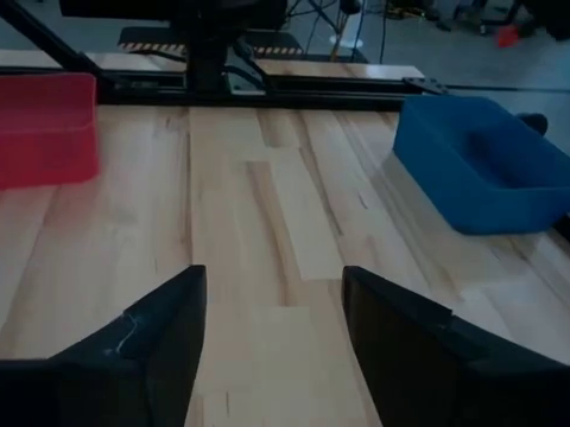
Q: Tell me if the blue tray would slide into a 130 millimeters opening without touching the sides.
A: no
